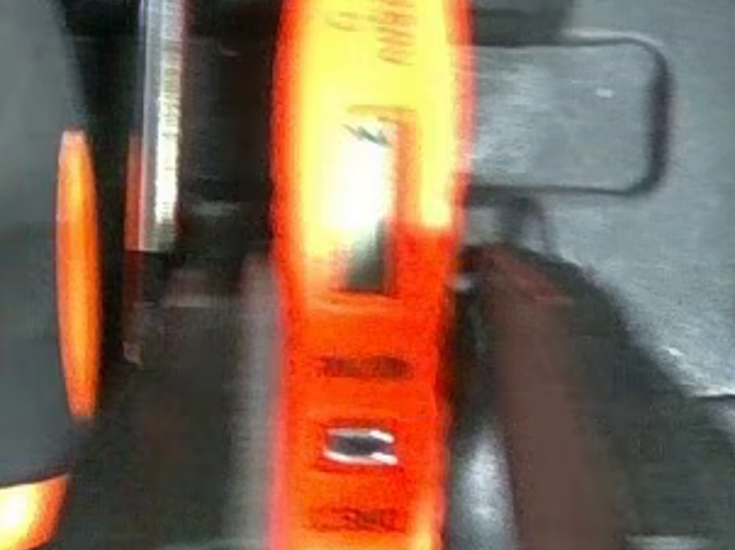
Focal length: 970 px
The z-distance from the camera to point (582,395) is 0.074 m.
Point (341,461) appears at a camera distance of 0.094 m.
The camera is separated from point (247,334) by 0.079 m.
